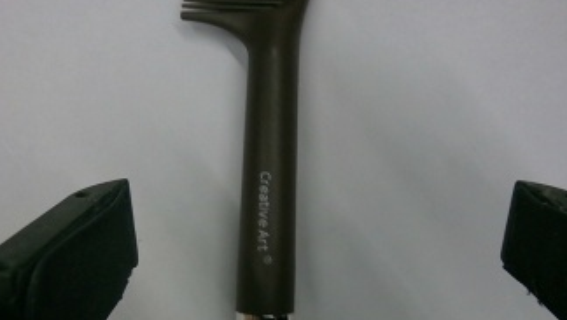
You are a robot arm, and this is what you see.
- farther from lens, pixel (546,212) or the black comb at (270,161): the black comb at (270,161)
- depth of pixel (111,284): 7.4 cm
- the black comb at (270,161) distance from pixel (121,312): 7.2 cm
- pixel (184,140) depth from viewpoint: 14.1 cm
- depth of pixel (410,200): 14.4 cm
